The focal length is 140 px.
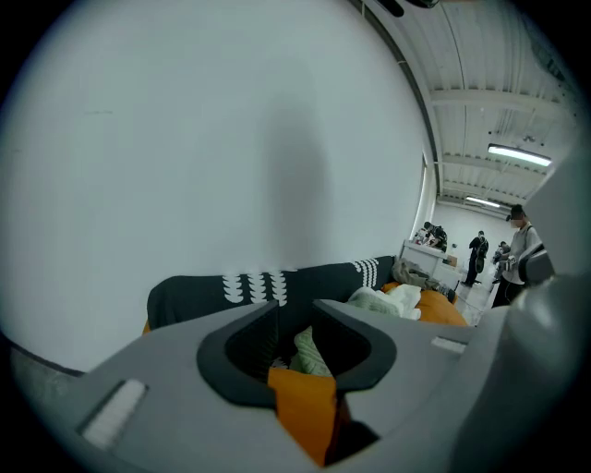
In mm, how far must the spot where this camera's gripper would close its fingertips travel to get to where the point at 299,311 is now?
349

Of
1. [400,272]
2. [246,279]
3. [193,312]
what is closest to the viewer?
[193,312]

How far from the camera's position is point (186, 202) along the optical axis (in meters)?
0.254

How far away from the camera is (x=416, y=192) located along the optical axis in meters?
1.291

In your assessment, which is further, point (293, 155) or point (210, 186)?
point (293, 155)

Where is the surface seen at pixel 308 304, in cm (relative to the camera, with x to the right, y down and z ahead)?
(4.4, 23.5, 43.1)

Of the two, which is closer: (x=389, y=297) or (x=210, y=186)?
(x=210, y=186)

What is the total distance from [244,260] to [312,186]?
31.2 centimetres

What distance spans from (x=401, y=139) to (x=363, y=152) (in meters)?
0.674

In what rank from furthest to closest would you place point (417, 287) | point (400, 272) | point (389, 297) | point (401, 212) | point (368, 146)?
1. point (401, 212)
2. point (400, 272)
3. point (417, 287)
4. point (368, 146)
5. point (389, 297)

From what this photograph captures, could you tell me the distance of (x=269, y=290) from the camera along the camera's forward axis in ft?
1.170

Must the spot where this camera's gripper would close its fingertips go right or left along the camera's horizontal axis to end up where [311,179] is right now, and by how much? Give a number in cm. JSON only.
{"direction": "right", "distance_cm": 4.4}

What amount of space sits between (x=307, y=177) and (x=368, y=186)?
1.317 ft

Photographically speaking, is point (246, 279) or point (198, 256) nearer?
point (198, 256)

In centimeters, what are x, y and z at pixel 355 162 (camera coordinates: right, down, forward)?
(26.3, -31.2, 53.7)

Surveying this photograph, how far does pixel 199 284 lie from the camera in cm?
27.5

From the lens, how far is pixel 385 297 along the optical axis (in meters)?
0.508

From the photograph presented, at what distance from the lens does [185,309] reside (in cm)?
23.8

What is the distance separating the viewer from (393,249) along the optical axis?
1.152 metres

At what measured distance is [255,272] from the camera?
0.391 meters

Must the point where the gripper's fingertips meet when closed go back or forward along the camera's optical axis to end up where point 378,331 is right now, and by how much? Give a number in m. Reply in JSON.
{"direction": "back", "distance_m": 0.053}

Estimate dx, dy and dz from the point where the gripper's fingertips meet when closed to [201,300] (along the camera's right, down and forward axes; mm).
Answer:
(-219, 98, 151)

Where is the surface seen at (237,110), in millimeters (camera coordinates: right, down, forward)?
(-140, -299, 256)

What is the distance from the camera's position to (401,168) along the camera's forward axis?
2.884 feet

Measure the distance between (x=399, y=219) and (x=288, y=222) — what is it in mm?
1131

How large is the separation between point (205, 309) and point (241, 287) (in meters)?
0.100

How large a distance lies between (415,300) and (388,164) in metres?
0.856
